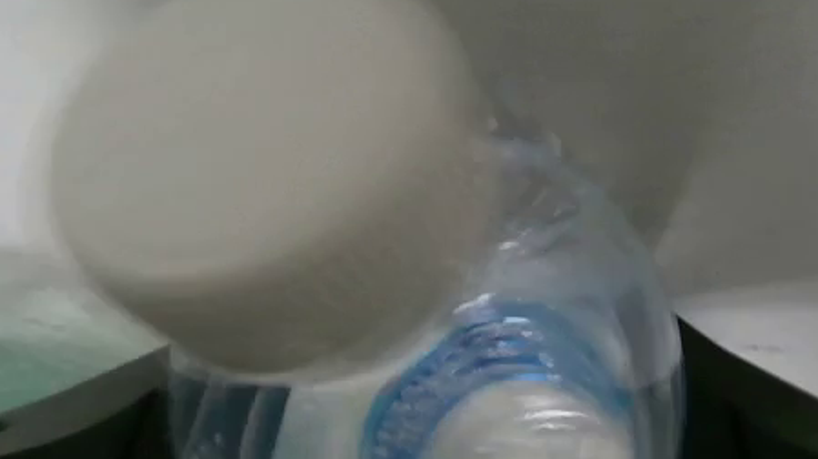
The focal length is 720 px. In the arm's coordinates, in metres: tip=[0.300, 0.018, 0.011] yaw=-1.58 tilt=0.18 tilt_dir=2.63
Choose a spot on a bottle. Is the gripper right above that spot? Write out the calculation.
Bottle: pixel (425, 392)
Spot straight below the gripper: (458, 296)
Error right in the image ≈ -0.002 m
Error up in the image ≈ 0.014 m (as if seen from straight overhead; perspective puts the point's pixel below the landing spot)
Image right, in the arm's axes = (cos(yaw), sin(yaw)) = (cos(-1.58), sin(-1.58)) = (-0.009, -1.000)
Image up, in the arm's axes = (-sin(yaw), cos(yaw)) = (1.000, -0.009)
Move = error right × image right + error up × image up = -0.002 × (-0.009, -1.000) + 0.014 × (1.000, -0.009) = (0.014, 0.002) m
Goal = tip + move = (0.300, 0.018) + (0.014, 0.002) = (0.314, 0.020) m
Length of the move = √(0.014² + 0.002²) = 0.014 m
Lined up (within 0.02 m)? 0.014 < 0.02, so yes
